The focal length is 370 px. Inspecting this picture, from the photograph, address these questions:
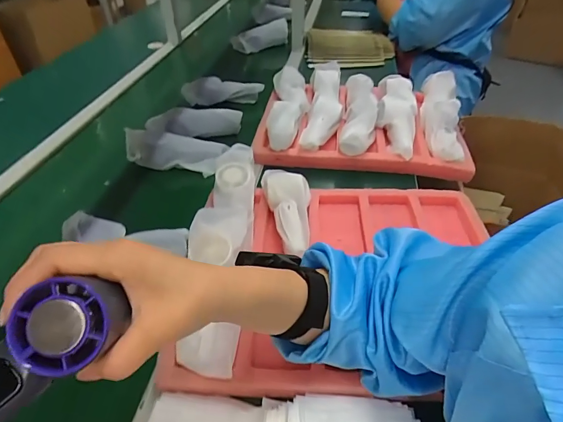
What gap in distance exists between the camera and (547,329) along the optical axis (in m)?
0.175

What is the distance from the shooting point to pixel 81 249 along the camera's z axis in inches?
8.93

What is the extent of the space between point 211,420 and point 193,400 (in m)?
0.029

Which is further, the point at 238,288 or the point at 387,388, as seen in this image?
the point at 387,388

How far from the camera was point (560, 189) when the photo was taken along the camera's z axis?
1293 millimetres

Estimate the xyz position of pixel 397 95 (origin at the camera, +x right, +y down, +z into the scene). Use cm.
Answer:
(24.7, -24.6, 78.0)

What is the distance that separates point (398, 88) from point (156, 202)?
56.0 cm

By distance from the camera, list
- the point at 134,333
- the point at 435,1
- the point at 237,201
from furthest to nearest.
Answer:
the point at 435,1 → the point at 237,201 → the point at 134,333

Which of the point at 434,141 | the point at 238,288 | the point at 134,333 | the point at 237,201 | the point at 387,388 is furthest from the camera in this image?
the point at 434,141

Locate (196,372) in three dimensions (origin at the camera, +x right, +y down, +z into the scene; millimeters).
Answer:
(-90, 172, 394)

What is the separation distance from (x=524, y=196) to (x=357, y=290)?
1.286 m

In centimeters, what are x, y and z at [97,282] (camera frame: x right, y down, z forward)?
(-11.4, 4.4, 23.1)

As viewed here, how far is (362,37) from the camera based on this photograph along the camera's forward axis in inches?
45.51

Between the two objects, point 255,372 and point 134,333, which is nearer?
point 134,333

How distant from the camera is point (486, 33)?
117.2 cm

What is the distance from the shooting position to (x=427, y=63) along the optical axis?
126.0 cm

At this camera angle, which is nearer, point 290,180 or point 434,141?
point 290,180

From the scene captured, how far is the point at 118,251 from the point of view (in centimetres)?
23.6

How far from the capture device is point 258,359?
40.8 centimetres

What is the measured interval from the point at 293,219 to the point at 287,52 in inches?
38.00

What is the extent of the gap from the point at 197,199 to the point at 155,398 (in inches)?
15.35

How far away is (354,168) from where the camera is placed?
2.328 feet

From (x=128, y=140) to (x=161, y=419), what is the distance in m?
0.512
